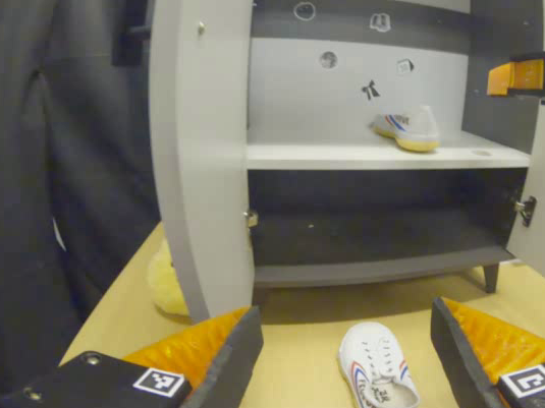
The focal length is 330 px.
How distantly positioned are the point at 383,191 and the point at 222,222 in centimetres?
51.9

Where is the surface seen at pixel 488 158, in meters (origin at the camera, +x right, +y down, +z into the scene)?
(0.333, -0.071, 0.420)

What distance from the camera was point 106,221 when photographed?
2.746 feet

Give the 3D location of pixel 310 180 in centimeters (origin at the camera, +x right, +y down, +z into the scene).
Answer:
(8.2, -5.7, 70.3)

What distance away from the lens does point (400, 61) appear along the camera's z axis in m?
0.553

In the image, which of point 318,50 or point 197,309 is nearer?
point 197,309

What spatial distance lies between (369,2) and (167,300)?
2.437 ft

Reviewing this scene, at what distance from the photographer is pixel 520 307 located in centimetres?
47.3

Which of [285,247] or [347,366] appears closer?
[347,366]

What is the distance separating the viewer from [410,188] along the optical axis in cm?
70.4

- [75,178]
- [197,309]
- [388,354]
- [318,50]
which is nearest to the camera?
[197,309]

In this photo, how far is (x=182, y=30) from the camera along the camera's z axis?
142 mm

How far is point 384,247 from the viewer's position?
1.851 feet

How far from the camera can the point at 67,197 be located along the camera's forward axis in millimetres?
775

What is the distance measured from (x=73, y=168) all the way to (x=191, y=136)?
0.742 m

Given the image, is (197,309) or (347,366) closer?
(197,309)

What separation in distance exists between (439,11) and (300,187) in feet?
1.757

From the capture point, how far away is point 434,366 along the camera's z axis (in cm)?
40.4

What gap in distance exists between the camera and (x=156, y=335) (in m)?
0.531

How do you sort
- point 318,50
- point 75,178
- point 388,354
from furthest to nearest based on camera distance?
1. point 75,178
2. point 318,50
3. point 388,354

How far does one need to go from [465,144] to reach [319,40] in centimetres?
36.3

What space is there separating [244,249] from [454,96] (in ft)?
1.840

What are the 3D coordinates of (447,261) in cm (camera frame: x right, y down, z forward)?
(29.1, 12.5, 49.5)
